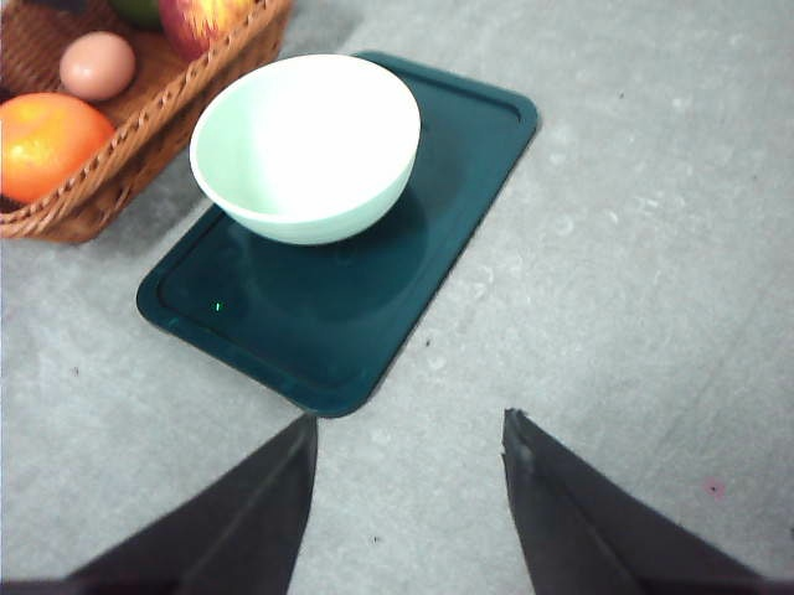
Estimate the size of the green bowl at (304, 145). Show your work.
Physical size ≈ 12.5 cm
Edge pixels: (190, 149), (416, 149)
Size in the image = 416 − 190 = 226 px
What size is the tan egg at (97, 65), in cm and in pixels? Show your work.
Physical size ≈ 4.9 cm
Edge pixels: (97, 32), (97, 101)
Size in the image = 101 − 32 = 69 px
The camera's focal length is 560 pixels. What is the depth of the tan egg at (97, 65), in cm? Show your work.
Distance from the camera = focal length × physical size / size in the image = 560 × 4.9 / 69 = 39.8 cm
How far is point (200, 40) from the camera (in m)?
0.401
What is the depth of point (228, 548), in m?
0.076
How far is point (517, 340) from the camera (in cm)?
31.7
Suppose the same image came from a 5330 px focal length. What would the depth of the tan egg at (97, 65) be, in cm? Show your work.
Distance from the camera = focal length × physical size / size in the image = 5330 × 4.9 / 69 = 378.5 cm
